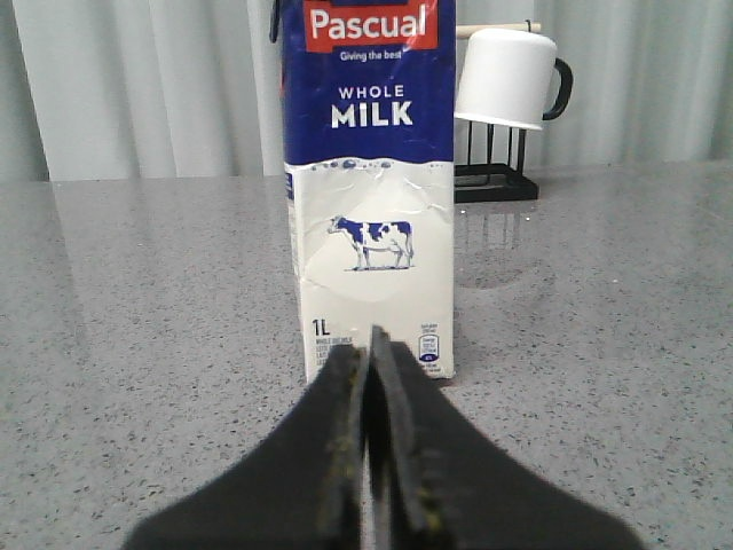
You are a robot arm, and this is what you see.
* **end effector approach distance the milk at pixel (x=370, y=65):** 15.3 cm
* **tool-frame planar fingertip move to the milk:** right 0.4 cm, then up 6.2 cm
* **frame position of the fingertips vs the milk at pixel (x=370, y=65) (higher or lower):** lower
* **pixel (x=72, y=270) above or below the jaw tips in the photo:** above
